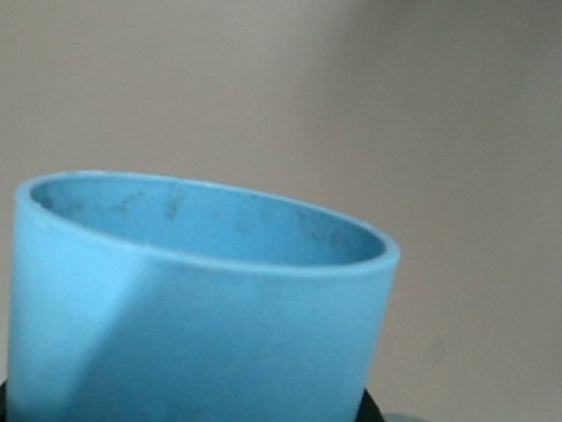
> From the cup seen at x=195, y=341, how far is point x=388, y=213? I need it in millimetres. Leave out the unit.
426
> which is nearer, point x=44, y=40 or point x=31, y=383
point x=31, y=383
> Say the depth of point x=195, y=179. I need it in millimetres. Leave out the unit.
474
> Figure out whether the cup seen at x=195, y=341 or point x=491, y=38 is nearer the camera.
cup seen at x=195, y=341
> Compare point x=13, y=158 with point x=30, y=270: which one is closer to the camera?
point x=30, y=270
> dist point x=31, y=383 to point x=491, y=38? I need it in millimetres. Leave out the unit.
478
